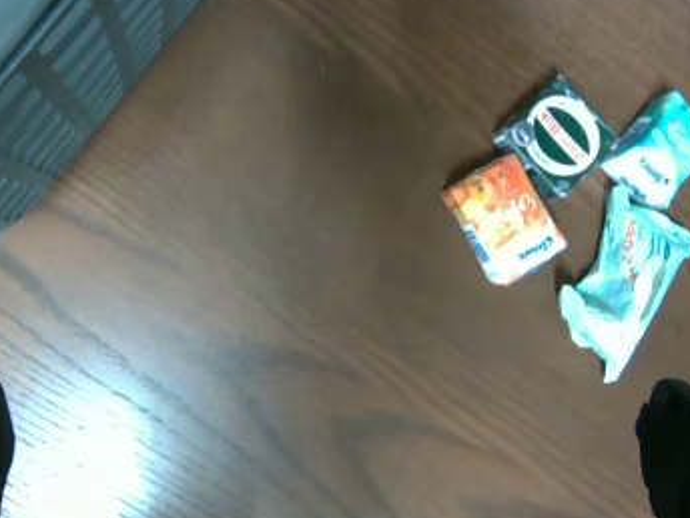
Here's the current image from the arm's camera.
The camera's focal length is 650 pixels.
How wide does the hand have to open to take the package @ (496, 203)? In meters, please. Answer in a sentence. The span of the package @ (496, 203) from edge to edge is 0.054 m.
